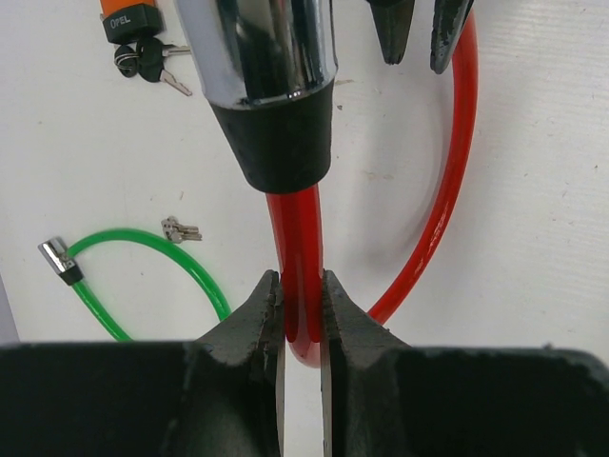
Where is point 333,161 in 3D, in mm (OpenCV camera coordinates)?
(21, -53, 280)

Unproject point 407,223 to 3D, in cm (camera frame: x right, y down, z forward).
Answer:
(7.6, -0.7, 27.5)

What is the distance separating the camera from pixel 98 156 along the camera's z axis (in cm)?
37.0

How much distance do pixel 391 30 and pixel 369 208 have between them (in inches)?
6.55

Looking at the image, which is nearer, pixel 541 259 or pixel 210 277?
pixel 541 259

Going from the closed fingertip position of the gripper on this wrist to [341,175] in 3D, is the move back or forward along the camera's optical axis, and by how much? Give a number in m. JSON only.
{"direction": "forward", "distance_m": 0.132}

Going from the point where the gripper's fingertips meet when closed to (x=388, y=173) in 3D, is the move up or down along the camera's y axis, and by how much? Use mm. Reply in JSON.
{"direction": "up", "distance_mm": 60}

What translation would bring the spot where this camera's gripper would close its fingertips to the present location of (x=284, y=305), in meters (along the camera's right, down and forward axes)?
(-0.006, 0.005, -0.033)

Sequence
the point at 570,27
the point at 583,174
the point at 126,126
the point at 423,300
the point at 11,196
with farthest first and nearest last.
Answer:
the point at 11,196
the point at 126,126
the point at 423,300
the point at 583,174
the point at 570,27

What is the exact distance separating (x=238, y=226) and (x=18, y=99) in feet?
0.912

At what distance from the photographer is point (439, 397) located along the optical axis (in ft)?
0.102

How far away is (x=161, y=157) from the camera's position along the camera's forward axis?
1.117 feet

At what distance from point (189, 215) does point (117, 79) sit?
13.5cm

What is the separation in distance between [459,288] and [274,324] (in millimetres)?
222

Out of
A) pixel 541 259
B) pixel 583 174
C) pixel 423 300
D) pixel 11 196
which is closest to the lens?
pixel 583 174

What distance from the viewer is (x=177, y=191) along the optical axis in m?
0.348

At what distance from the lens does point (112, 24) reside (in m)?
0.281

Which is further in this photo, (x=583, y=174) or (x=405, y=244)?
(x=405, y=244)

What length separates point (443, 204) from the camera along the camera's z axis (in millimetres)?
248

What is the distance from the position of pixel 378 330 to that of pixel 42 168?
457mm

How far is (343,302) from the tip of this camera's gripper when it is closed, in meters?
0.046

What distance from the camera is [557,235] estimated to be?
9.44 inches

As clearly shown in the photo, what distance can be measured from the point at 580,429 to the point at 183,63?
0.331 m

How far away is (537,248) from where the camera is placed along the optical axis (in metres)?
0.247

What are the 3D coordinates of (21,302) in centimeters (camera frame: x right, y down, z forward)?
(-40.9, 10.1, 53.2)

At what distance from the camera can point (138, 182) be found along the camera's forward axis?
0.362 metres

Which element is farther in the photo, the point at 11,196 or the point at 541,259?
the point at 11,196
